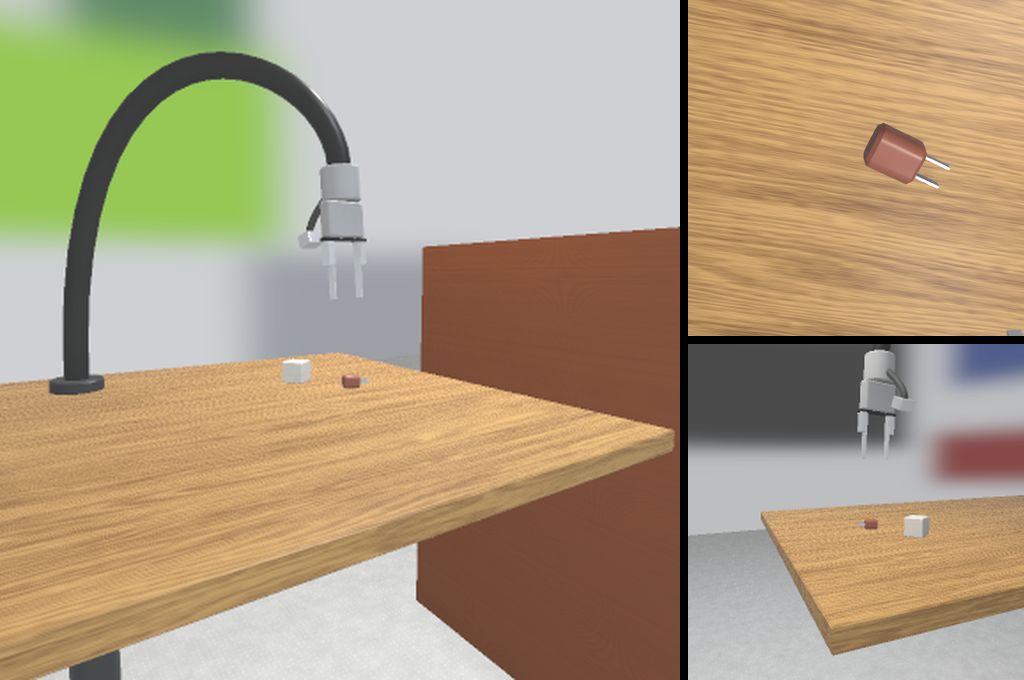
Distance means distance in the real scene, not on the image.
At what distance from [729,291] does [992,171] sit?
7.39 inches

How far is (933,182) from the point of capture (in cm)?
26.5

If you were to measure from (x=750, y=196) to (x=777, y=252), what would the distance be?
0.04m

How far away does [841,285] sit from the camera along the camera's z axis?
0.30 meters

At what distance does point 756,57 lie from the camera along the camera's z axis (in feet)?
0.83

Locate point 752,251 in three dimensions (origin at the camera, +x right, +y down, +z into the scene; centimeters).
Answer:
(-6.6, 5.4, 29.5)

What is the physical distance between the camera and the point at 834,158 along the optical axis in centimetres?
27.3

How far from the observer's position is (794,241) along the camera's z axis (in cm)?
29.3

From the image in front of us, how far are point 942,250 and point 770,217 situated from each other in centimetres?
11.2

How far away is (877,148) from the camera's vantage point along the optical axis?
0.807 ft

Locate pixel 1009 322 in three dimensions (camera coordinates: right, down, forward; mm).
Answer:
(107, 108, 315)

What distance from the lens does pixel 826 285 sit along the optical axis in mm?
305

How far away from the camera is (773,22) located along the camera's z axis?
24.6 centimetres

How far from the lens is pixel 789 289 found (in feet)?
1.00

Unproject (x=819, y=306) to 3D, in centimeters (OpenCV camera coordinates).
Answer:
(-2.4, 9.4, 31.0)
